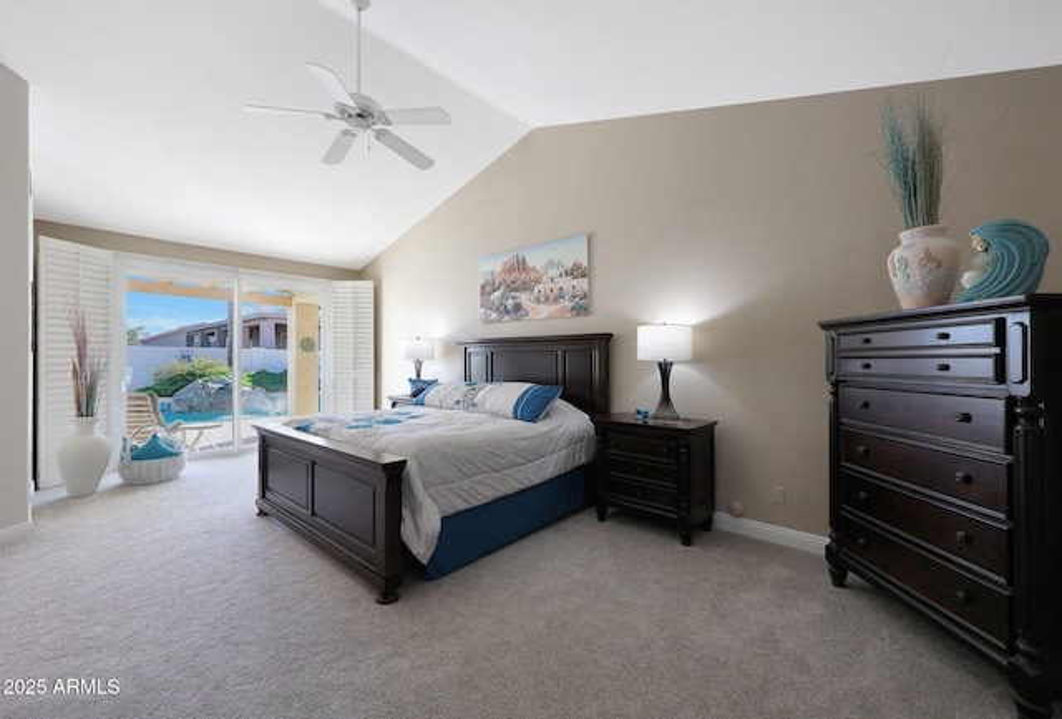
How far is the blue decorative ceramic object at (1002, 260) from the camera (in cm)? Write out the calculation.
Endpoints: (955, 301), (1047, 237)
Real size ≈ 40.0 cm
Size in pixels = sqrt((1047 - 955)^2 + (301 - 237)^2) = 112 px
Focal length ≈ 460 px
Depth = focal length * real size / size in pixels = 460 * 40.0 / 112 = 164.3 cm
